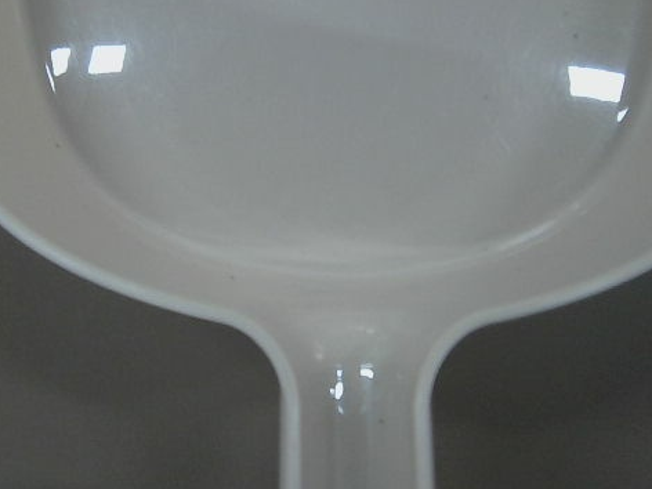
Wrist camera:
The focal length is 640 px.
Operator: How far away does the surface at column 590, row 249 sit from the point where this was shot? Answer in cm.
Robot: 16.5cm
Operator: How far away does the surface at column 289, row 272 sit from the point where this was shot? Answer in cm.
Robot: 18.3cm
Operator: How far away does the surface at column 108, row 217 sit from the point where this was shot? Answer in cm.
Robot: 18.2cm
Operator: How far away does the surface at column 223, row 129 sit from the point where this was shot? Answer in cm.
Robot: 19.3cm
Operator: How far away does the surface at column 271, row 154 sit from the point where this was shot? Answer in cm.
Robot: 19.3cm
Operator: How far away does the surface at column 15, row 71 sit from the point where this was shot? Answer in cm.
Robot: 18.1cm
